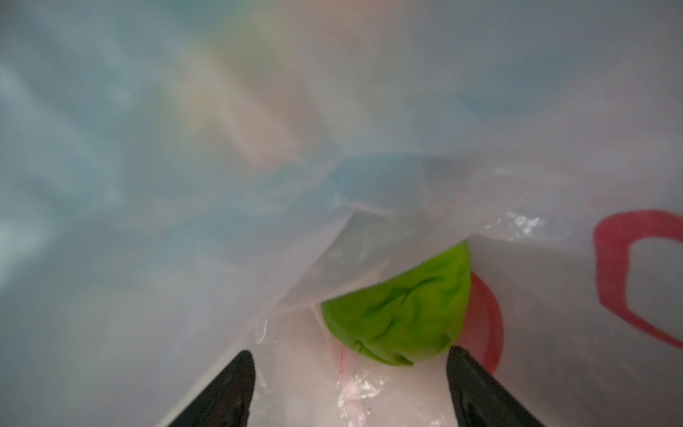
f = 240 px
Question: What lateral offset separates the green fruit at x=399, y=314 from the gripper's fingertips? Report lengths in cm.
Answer: 2.4cm to the right

Question: how much further does the gripper need to advance to be level with the green fruit at x=399, y=314
Report lengths in cm.
Answer: ~1.4cm

